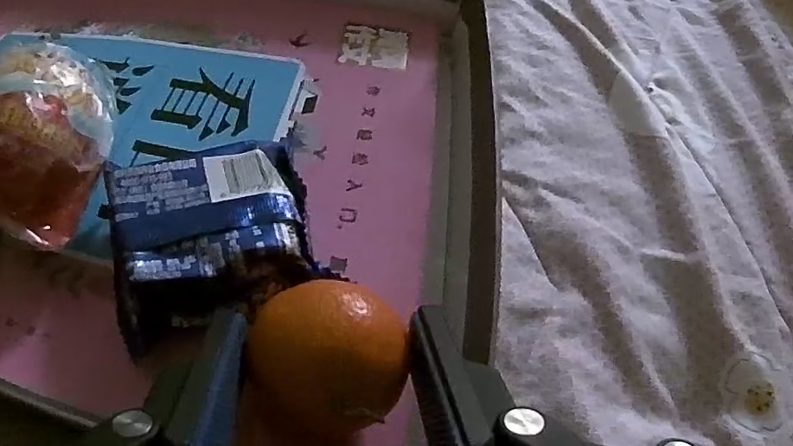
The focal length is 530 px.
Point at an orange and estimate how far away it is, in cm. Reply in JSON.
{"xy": [328, 354], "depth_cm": 9.9}
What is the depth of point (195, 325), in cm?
13.7
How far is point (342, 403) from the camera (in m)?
0.099
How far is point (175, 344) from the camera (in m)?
0.140
